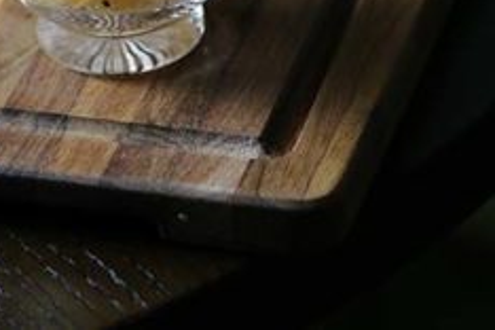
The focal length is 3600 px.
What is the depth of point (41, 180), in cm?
94.5
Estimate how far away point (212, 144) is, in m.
0.956
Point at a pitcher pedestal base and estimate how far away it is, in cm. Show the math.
Position in the image: (123, 47)
Opposite edges: (45, 51), (199, 41)
Apparent size = sqrt((199 - 45)**2 + (51 - 41)**2) = 154 px
Physical size ~ 4.3 cm
Depth = focal length * physical size / apparent size = 3600 * 4.3 / 154 = 100.5 cm
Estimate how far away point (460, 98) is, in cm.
99.1
